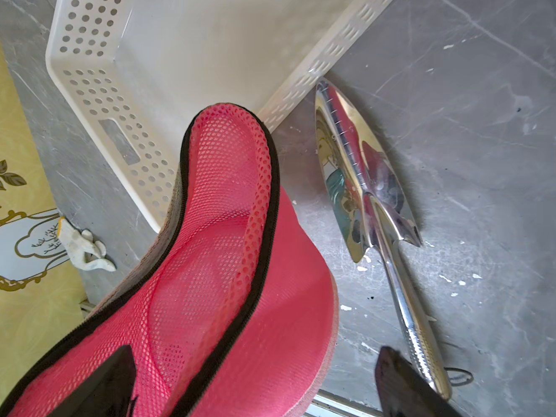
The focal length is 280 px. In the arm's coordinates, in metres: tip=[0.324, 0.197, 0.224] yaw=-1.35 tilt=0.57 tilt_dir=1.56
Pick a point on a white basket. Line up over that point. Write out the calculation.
White basket: at (248, 18)
Spot straight below the gripper: (371, 193)
Error right in the picture ≈ -0.138 m
Error up in the picture ≈ 0.146 m
Picture right, in the arm's axes = (cos(yaw), sin(yaw)) = (cos(-1.35), sin(-1.35)) = (0.219, -0.976)
Picture up, in the arm's axes = (-sin(yaw), cos(yaw)) = (0.976, 0.219)
Move = error right × picture right + error up × picture up = -0.138 × (0.219, -0.976) + 0.146 × (0.976, 0.219) = (0.112, 0.167) m
Target = tip + move = (0.324, 0.197) + (0.112, 0.167) = (0.436, 0.364) m
Distance to move = √(0.112² + 0.167²) = 0.201 m
Lined up to begin with (within 0.02 m)? 0.201 ≥ 0.02, so no
